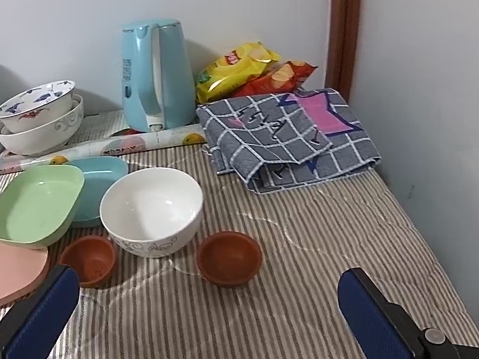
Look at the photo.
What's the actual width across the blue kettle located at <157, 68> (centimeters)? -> Roughly 12.7cm.
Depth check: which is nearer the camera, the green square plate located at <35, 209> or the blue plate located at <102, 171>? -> The closer one is the green square plate.
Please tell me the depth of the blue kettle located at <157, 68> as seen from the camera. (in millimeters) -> That's 473mm.
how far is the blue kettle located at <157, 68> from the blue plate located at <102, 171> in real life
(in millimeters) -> It comes to 191mm.
